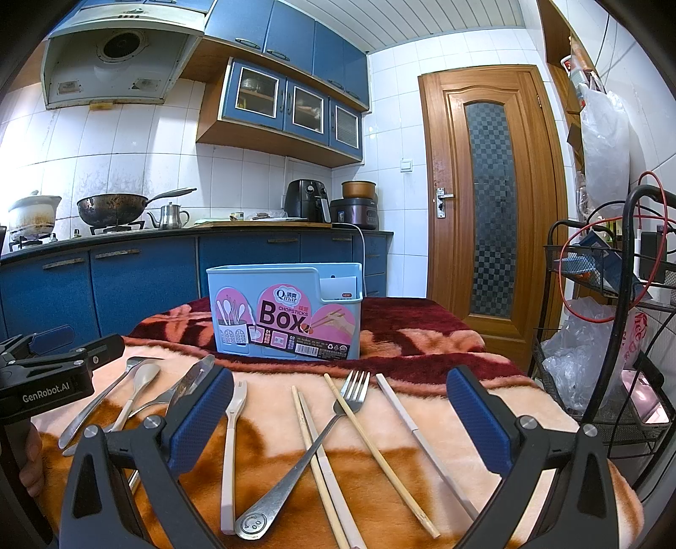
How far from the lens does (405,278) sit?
167.8 cm

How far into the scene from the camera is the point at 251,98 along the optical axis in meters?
0.98

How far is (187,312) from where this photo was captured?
0.47 metres

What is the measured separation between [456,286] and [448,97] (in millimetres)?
1198

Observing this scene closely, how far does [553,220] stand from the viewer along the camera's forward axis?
3.275 feet

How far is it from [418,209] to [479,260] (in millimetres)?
511

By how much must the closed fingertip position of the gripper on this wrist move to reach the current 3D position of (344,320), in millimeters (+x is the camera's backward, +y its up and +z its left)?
(-161, 6, -6)

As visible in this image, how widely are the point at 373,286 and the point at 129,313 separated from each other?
4.407ft

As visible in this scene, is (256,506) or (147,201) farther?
(147,201)

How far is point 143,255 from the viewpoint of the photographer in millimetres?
622

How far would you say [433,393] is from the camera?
215 millimetres

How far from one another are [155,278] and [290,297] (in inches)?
25.53

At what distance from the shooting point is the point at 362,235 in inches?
55.77

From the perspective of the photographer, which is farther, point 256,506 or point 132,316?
point 132,316

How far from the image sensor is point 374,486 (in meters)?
0.12

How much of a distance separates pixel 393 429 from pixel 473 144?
1566 mm

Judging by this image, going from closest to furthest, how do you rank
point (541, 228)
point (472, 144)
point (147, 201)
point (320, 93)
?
point (147, 201)
point (541, 228)
point (472, 144)
point (320, 93)

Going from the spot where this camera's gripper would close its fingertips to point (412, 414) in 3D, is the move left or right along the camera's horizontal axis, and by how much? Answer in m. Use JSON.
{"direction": "right", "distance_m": 0.059}

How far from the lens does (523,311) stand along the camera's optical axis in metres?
1.19

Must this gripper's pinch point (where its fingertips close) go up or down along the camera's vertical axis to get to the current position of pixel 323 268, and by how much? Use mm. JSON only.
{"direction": "up", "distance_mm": 68}

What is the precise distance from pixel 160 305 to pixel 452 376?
2.803 ft

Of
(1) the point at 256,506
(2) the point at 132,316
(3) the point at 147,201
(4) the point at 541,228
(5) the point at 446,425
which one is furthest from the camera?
(4) the point at 541,228

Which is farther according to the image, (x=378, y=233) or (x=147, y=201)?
(x=378, y=233)

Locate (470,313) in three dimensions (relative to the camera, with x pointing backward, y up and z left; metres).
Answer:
(-1.377, -0.116, -0.769)

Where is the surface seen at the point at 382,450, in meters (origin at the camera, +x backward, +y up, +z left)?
(-0.151, -0.107, -0.030)

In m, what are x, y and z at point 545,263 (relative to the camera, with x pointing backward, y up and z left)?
(-1.069, 0.160, -1.117)

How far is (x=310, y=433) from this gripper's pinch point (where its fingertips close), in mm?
80
